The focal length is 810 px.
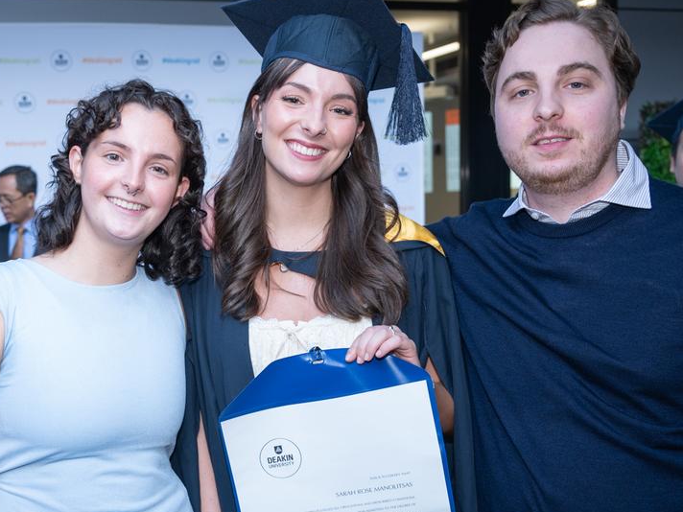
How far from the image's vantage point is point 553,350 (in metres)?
1.71

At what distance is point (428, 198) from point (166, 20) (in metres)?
2.98

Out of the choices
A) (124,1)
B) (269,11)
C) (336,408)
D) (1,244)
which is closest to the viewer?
(336,408)

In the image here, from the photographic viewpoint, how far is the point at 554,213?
184 cm

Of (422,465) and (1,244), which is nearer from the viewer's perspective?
(422,465)

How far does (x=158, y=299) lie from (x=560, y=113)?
99 cm

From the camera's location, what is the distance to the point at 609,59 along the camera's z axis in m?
1.87

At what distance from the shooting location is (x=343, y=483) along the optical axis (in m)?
1.62

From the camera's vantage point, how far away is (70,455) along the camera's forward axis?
5.37 feet

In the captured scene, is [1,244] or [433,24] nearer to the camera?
[1,244]

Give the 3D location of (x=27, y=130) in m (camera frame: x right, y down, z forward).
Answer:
(-2.19, -0.87, 5.60)

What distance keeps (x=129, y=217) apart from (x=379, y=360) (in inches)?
24.7

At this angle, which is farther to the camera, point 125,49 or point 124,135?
point 125,49

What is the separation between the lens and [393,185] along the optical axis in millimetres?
6170

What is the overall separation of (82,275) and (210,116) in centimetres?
432

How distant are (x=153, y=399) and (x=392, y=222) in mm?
766

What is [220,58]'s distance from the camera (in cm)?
593

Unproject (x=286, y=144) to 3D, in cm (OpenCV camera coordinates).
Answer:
(-13, -26, 193)

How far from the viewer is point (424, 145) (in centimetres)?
729

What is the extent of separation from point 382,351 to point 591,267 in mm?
480

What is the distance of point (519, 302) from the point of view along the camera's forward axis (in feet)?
5.87

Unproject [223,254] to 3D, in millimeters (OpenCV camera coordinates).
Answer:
(-294, -3, 2001)

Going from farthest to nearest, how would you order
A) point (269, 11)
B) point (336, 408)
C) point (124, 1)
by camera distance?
point (124, 1) > point (269, 11) > point (336, 408)
